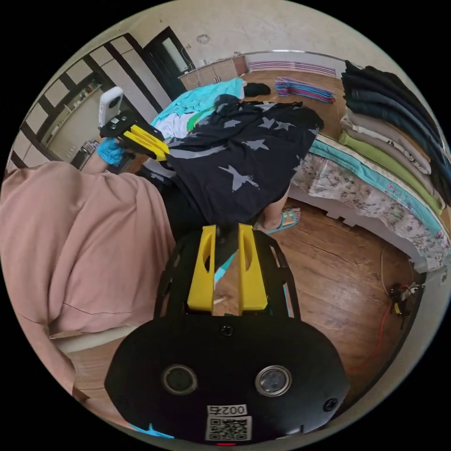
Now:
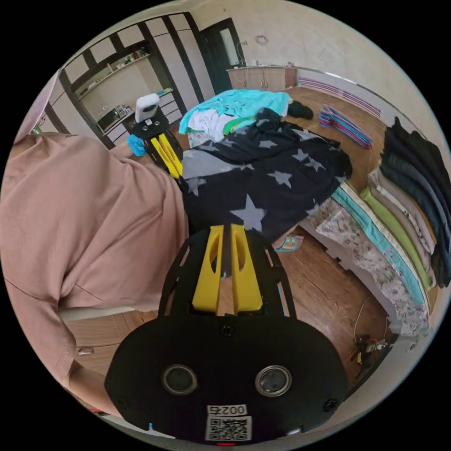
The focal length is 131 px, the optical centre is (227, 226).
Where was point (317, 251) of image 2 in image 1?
[318, 218]
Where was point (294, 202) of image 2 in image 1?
[274, 162]
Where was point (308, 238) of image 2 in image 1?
[305, 208]
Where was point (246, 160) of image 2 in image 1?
[214, 142]
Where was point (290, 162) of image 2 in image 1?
[258, 132]
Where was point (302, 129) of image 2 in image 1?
[263, 102]
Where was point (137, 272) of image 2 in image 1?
[121, 275]
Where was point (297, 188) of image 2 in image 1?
[274, 147]
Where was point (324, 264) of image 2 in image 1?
[329, 228]
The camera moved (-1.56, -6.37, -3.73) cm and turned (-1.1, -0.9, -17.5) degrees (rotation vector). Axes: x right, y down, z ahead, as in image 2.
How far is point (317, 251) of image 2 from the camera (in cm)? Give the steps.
Same point in image 1: (318, 218)
Lens distortion: too large to triangulate
Depth by eye ≈ 86.2 cm
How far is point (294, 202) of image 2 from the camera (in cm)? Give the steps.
Same point in image 1: (274, 162)
Lens distortion: too large to triangulate
Depth by eye ≈ 35.1 cm
